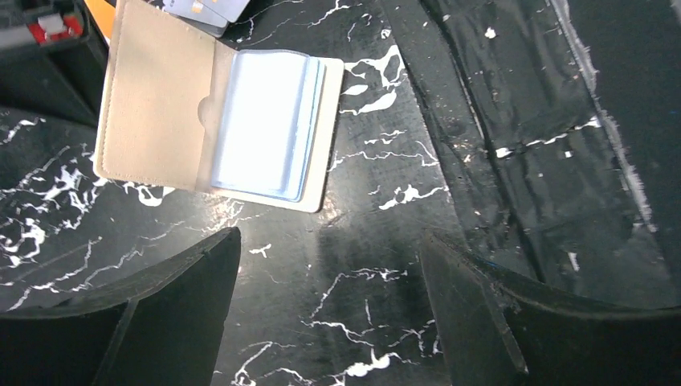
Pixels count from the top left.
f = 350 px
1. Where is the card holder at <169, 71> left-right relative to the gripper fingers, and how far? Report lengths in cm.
9.7cm to the left.
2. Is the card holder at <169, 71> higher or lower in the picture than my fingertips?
Higher.
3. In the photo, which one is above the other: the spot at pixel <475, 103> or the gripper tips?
The spot at pixel <475, 103>.
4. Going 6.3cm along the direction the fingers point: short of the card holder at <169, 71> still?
Yes.
